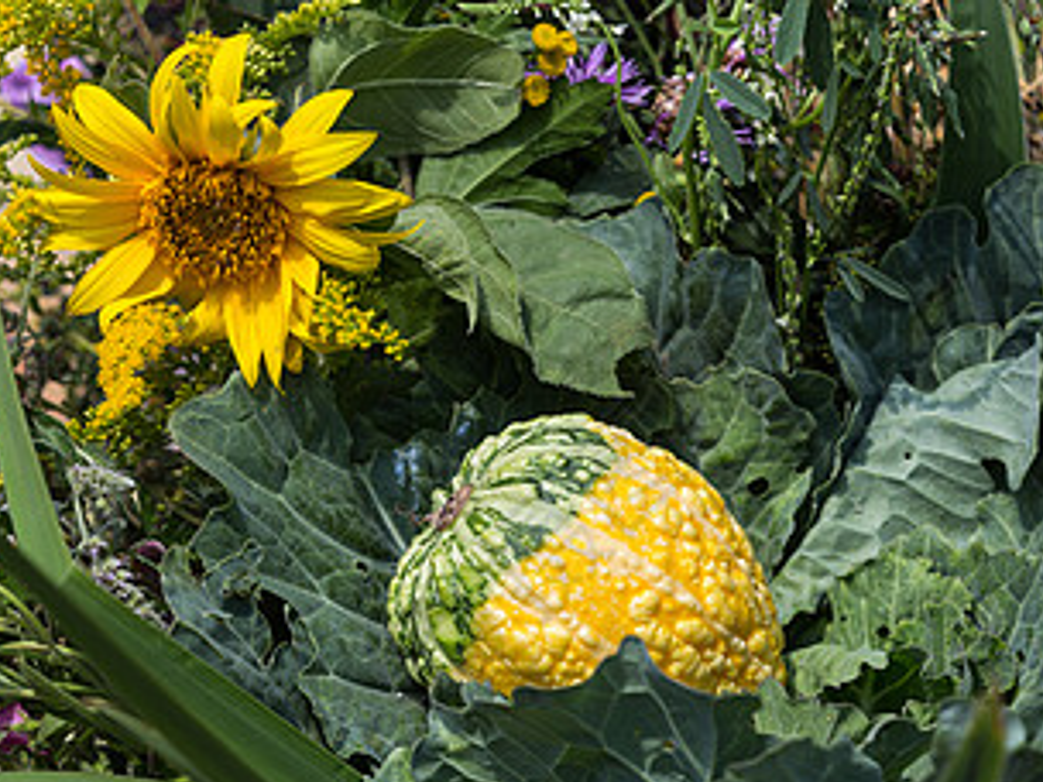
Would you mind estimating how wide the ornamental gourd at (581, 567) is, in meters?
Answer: 0.099 m
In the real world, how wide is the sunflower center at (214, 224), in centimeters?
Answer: 4.1 cm
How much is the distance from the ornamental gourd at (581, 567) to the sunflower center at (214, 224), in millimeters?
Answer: 147 mm
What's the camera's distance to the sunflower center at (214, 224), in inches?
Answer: 26.9 in
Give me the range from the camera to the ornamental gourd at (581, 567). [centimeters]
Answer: 64.8 cm
